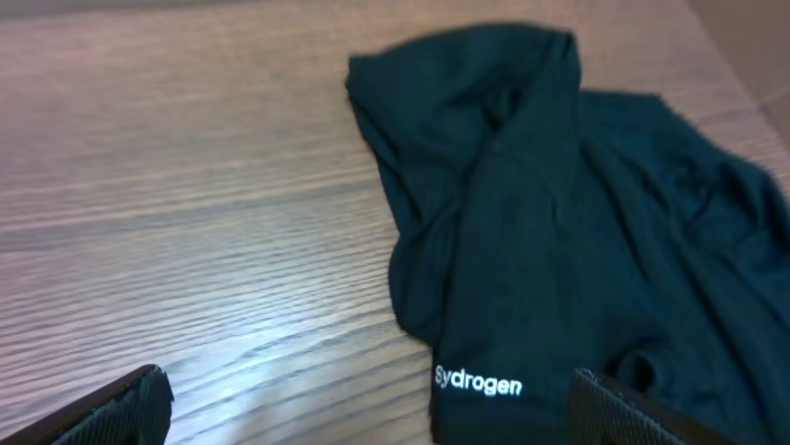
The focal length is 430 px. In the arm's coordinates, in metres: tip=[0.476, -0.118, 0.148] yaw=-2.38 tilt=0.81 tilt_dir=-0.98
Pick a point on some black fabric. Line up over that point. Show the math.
Black fabric: pixel (590, 255)
Going straight down, the gripper lands at: (322, 393)
Gap right in the picture ≈ 0.172 m
Gap up in the picture ≈ 0.086 m
Picture right, in the arm's axes = (cos(yaw), sin(yaw)) = (cos(-2.38), sin(-2.38)) = (-0.724, -0.690)
Picture up, in the arm's axes = (-sin(yaw), cos(yaw)) = (0.690, -0.724)
Move = gap right × picture right + gap up × picture up = 0.172 × (-0.724, -0.690) + 0.086 × (0.690, -0.724) = (-0.065, -0.181) m
Target = tip + move = (0.476, -0.118) + (-0.065, -0.181) = (0.411, -0.299) m
Length of the move = √((-0.065)² + (-0.181)²) = 0.192 m
Lined up before the move (within 0.02 m)? 0.192 ≥ 0.02, so no
